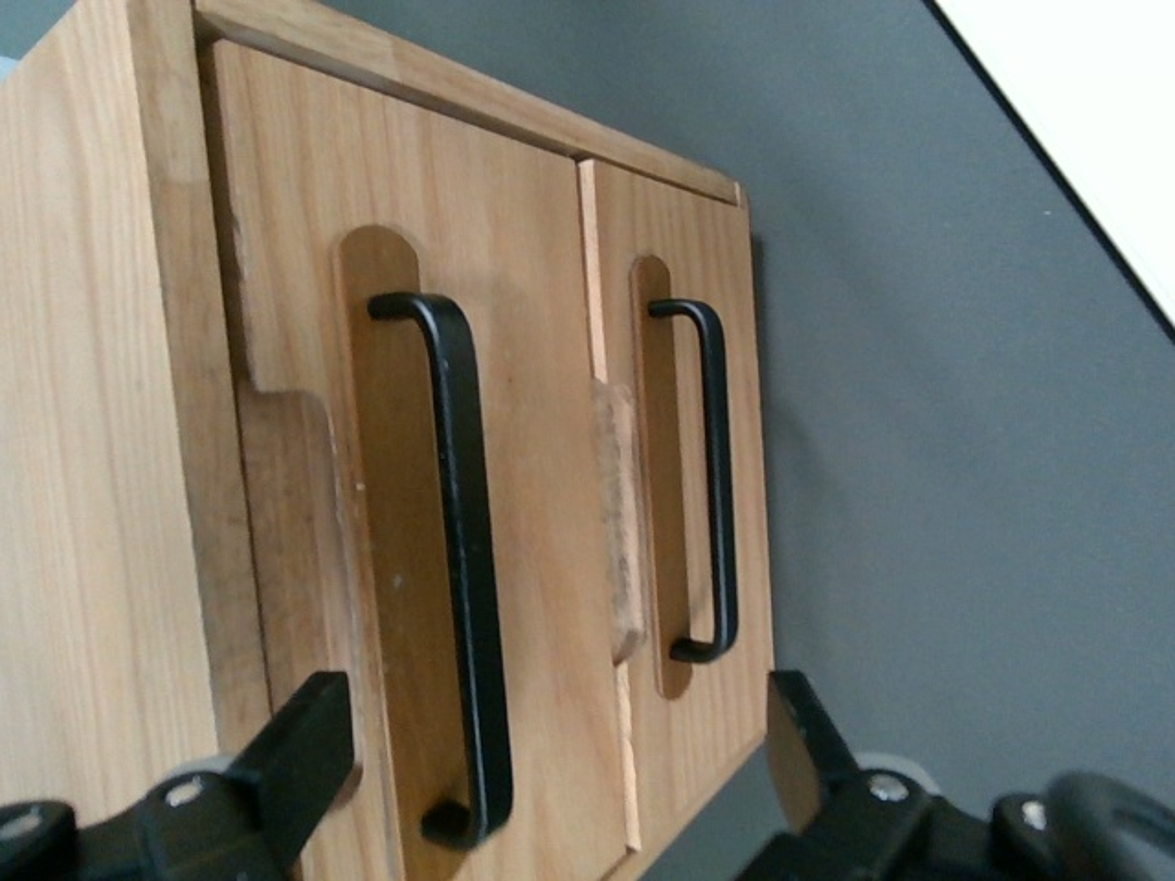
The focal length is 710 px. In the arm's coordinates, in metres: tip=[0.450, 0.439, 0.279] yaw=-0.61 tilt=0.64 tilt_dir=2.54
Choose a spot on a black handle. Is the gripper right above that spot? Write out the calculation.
Black handle: at (459, 826)
Going straight down, the gripper lands at: (904, 472)
Gap right in the picture ≈ -0.053 m
Gap up in the picture ≈ -0.067 m
Picture right, in the arm's axes = (cos(yaw), sin(yaw)) = (cos(-0.61), sin(-0.61)) = (0.820, -0.573)
Picture up, in the arm's axes = (-sin(yaw), cos(yaw)) = (0.573, 0.820)
Move = gap right × picture right + gap up × picture up = -0.053 × (0.820, -0.573) + (-0.067) × (0.573, 0.820) = (-0.082, -0.025) m
Target = tip + move = (0.450, 0.439) + (-0.082, -0.025) = (0.368, 0.414) m
Length of the move = √((-0.082)² + (-0.025)²) = 0.086 m
Lined up (within 0.02 m)? 0.086 ≥ 0.02, so no
